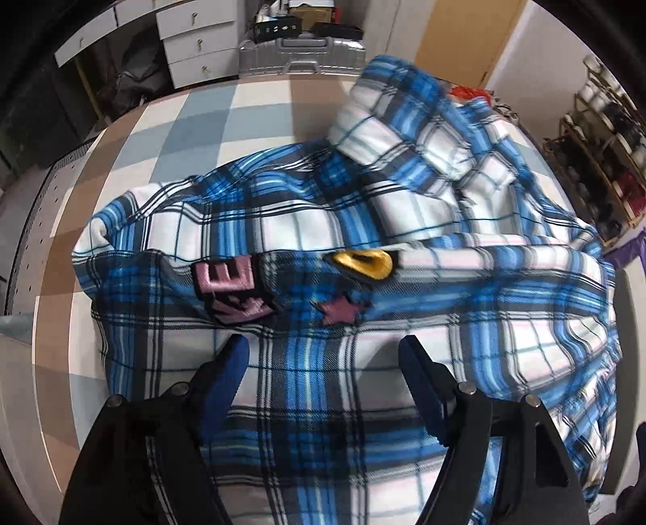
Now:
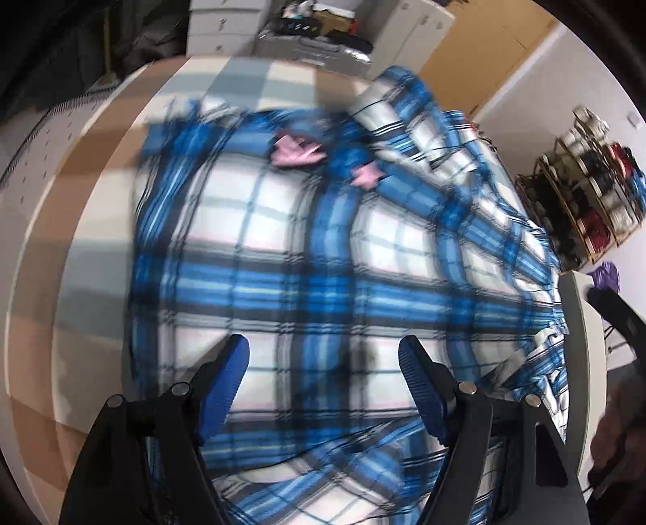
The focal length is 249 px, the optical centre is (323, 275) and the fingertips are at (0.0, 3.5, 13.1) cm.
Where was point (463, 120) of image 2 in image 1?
[488, 110]
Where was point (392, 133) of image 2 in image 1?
[397, 162]
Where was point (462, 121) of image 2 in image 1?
[487, 112]
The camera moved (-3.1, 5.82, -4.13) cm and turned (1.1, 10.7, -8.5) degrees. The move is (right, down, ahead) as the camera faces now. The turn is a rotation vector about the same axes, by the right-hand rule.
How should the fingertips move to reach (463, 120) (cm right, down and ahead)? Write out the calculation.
In image 1: (488, 110)
Lens distortion: too large to triangulate
Estimated depth ≈ 18.0 cm
Right of the camera ≈ 13.7 cm
Down from the camera ≈ -15.2 cm
From the fingertips = (right, down, depth) - fingertips = (13.7, -15.2, 18.0) - (0.0, 3.5, 13.1) = (13.7, -18.7, 4.9) cm
If I closed now, would that point be between the fingertips? no
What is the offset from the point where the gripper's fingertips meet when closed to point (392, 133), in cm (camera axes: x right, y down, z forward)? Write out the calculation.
In image 1: (397, 162)
Lens distortion: too large to triangulate
Estimated depth ≈ 16.5 cm
Right of the camera ≈ 5.4 cm
Down from the camera ≈ -11.0 cm
From the fingertips = (right, down, depth) - fingertips = (5.4, -11.0, 16.5) - (0.0, 3.5, 13.1) = (5.4, -14.5, 3.4) cm
If I closed now, would that point be between the fingertips? no
